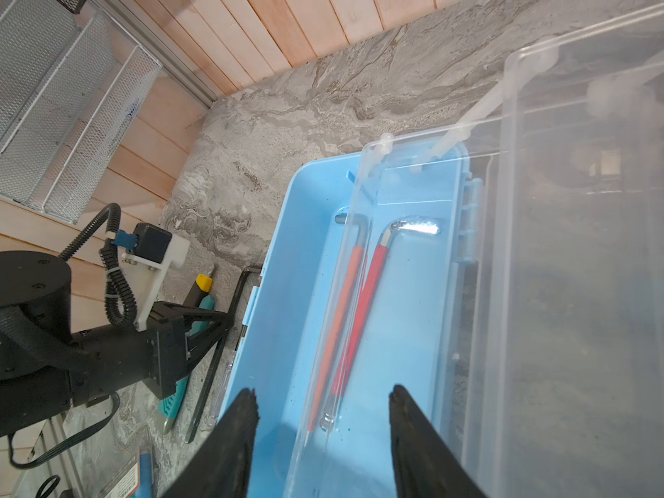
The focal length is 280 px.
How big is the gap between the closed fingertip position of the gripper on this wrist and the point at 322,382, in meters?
0.169

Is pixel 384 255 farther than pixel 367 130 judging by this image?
No

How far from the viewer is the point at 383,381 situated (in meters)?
0.225

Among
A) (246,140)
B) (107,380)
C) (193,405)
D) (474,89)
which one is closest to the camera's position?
(107,380)

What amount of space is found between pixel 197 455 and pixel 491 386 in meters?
0.083

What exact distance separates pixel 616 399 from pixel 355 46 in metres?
0.461

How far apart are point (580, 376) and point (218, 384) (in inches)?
12.90

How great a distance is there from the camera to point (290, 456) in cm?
24.4

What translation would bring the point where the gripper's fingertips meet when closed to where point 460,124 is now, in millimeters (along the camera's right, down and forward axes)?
(78, -116, 66)

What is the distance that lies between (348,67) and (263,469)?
46.8 centimetres

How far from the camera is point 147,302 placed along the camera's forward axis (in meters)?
0.256

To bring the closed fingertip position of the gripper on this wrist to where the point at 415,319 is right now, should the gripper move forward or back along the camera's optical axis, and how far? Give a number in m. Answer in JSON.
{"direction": "forward", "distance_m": 0.134}

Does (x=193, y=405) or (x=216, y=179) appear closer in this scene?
(x=193, y=405)

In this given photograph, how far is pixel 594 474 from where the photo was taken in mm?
156

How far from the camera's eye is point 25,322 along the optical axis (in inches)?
6.47

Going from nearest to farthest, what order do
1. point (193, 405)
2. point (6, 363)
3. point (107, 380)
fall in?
point (6, 363) < point (107, 380) < point (193, 405)

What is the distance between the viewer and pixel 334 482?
21.8 cm

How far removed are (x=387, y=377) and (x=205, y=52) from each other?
68.5cm

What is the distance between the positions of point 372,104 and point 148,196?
0.566 m

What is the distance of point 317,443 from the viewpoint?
23.6cm

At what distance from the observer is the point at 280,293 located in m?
0.253

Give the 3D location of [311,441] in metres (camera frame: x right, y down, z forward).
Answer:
(-0.019, 0.153, 0.239)

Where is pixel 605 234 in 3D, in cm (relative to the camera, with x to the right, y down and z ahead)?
(17.6, -0.9, 18.8)

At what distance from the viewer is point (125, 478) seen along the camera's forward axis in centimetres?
33.0

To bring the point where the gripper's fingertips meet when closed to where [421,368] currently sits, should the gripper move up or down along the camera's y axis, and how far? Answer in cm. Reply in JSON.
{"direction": "down", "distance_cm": 3.5}

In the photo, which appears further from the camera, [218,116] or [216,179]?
[218,116]

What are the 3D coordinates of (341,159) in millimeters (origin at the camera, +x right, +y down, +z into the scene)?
(7, -73, 241)
